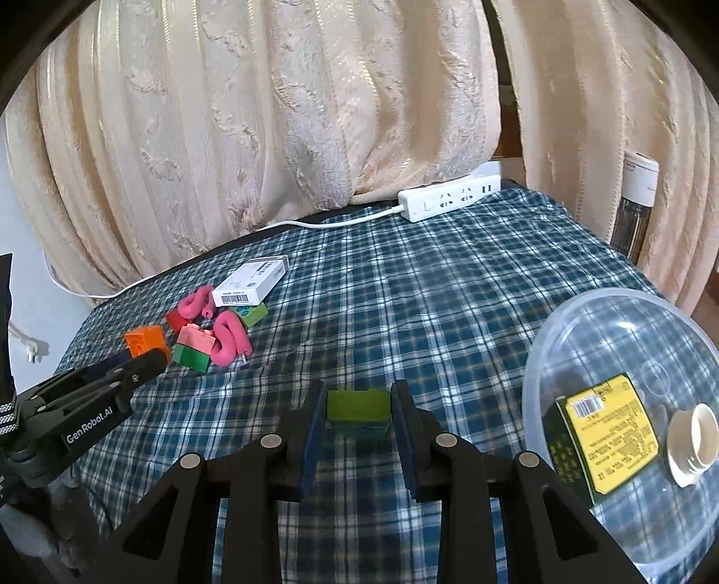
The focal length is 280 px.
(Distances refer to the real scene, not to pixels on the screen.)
| distance from the spot at pixel column 377, row 472 to the spot at pixel column 263, row 177 | 0.47 m. |
| range offset the spot at pixel column 421, row 352 behind the spot at pixel column 377, row 472 | 0.06 m. |
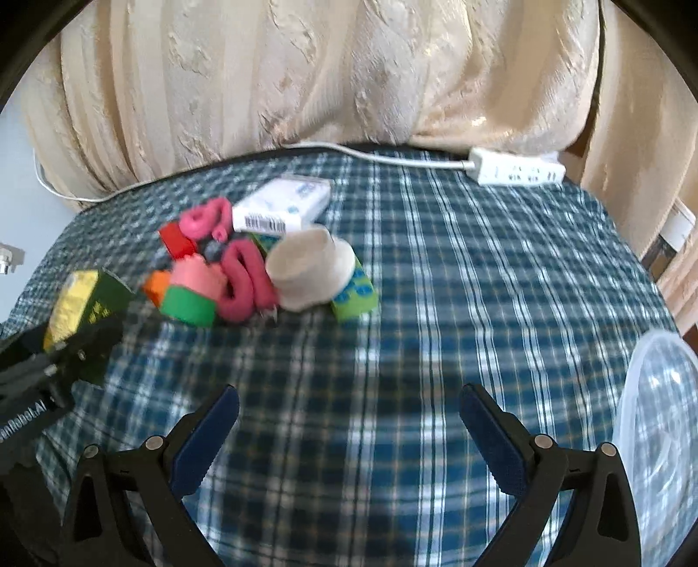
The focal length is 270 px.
| distance from the spot at pixel column 292, row 455 to the spot at pixel column 367, row 386 | 0.06 m. |
| range offset the spot at pixel column 341, row 233 behind the spot at pixel column 292, row 455 | 0.11 m. |
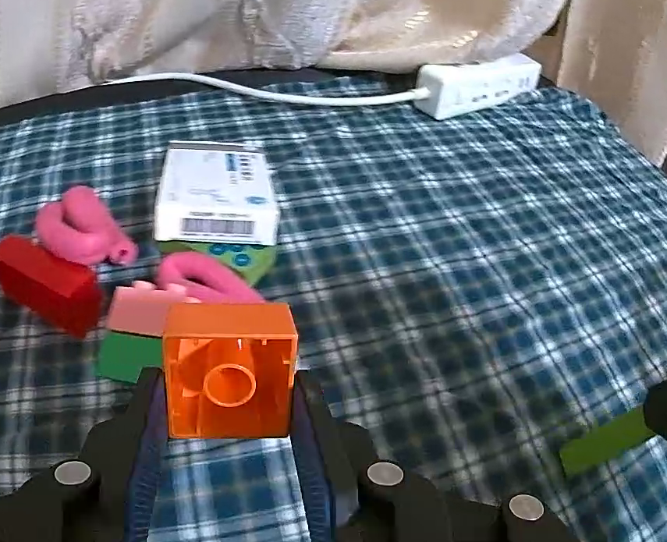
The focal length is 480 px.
| distance from the spot at pixel column 124, row 515 to the spot at pixel column 353, row 433 | 0.05 m. |
| range offset the spot at pixel column 486, row 386 behind the spot at pixel column 85, row 483 | 0.16 m. |
